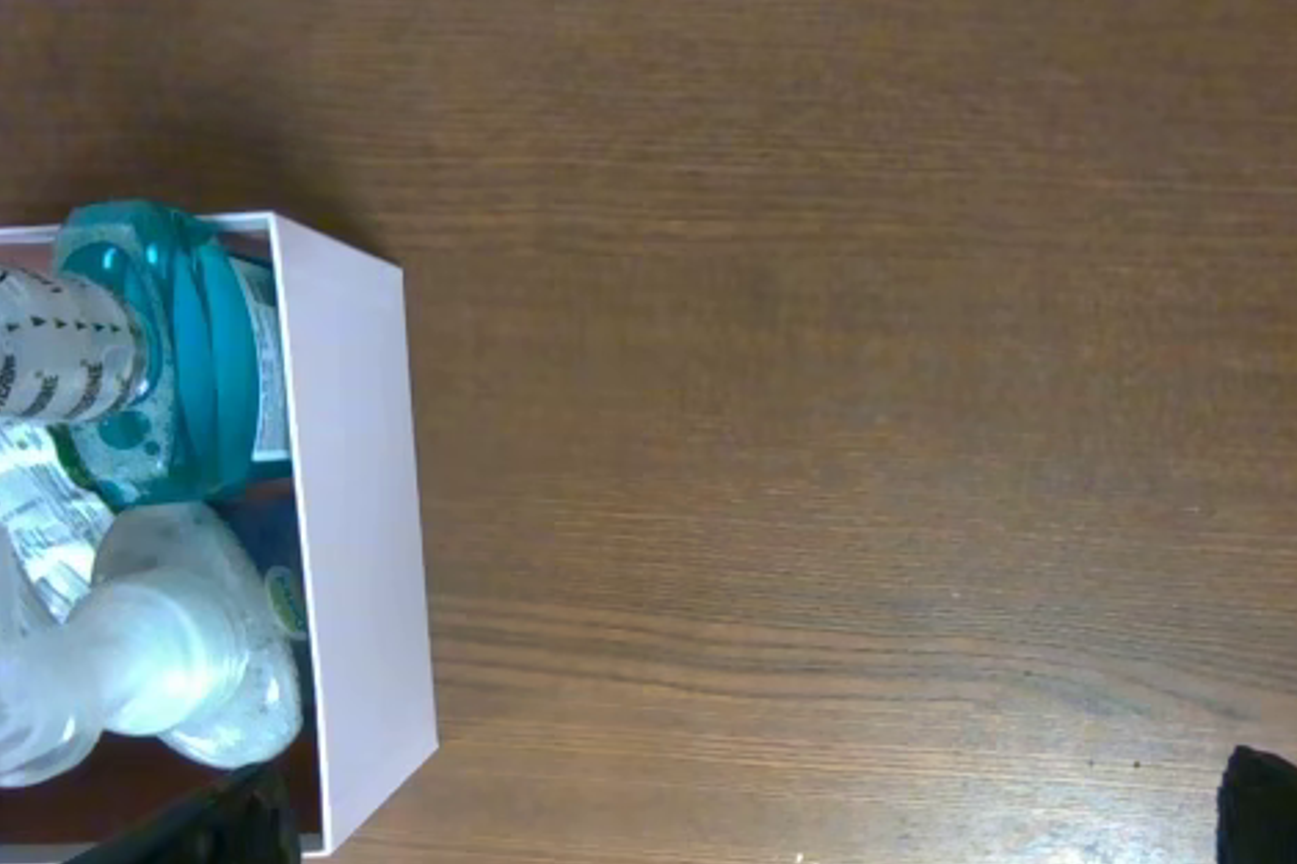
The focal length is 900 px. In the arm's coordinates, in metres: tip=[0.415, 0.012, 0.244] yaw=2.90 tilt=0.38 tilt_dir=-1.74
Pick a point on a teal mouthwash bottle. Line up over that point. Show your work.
Teal mouthwash bottle: pixel (120, 349)
Going straight down, the gripper lands at: (744, 546)
Error right in the image ≈ -0.139 m
Error up in the image ≈ 0.059 m
Image right, in the arm's axes = (cos(yaw), sin(yaw)) = (cos(2.90), sin(2.90)) = (-0.971, 0.239)
Image up, in the arm's axes = (-sin(yaw), cos(yaw)) = (-0.239, -0.971)
Move = error right × image right + error up × image up = -0.139 × (-0.971, 0.239) + 0.059 × (-0.239, -0.971) = (0.121, -0.091) m
Target = tip + move = (0.415, 0.012) + (0.121, -0.091) = (0.536, -0.079) m
Distance to move = √(0.121² + (-0.091)²) = 0.151 m
Lined up to begin with (within 0.02 m)? 0.151 ≥ 0.02, so no
